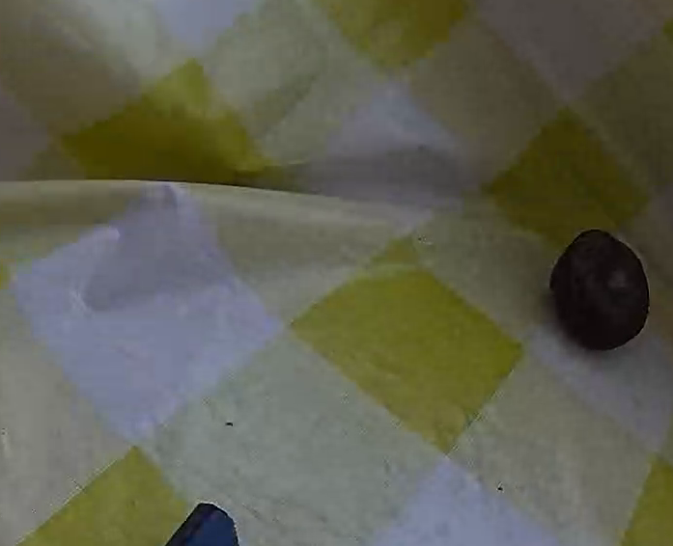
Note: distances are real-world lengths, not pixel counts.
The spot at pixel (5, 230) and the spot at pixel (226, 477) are 94mm apart.
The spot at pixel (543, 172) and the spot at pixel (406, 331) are 107mm apart.
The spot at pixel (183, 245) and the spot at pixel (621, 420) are 151mm apart.
